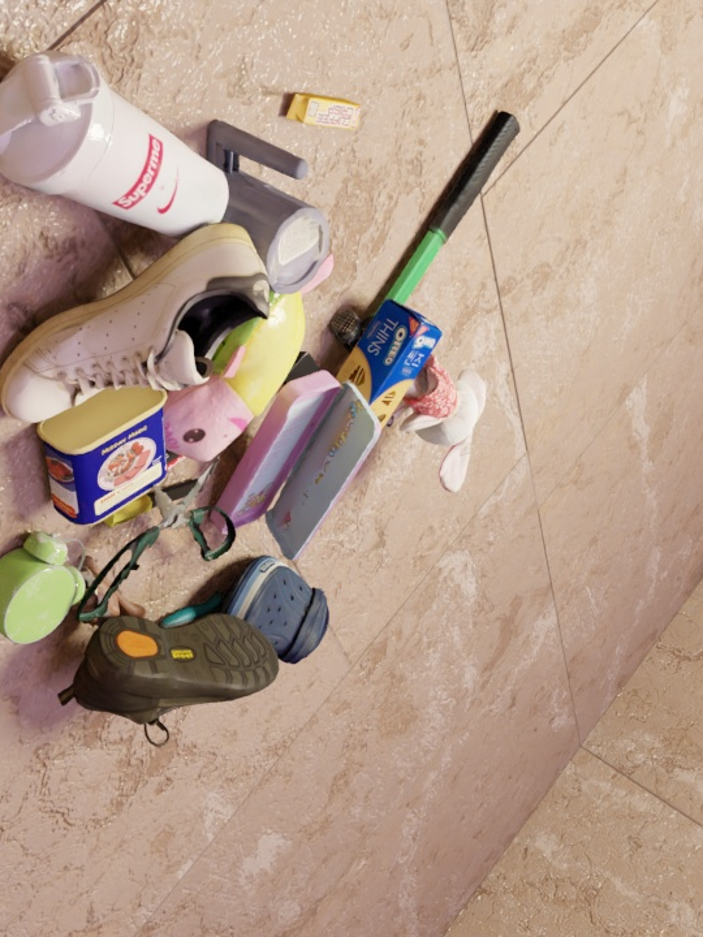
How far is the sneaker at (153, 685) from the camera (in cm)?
121.7
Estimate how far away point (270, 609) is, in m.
1.346
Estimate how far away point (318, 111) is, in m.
1.081
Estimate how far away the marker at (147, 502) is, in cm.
116.7
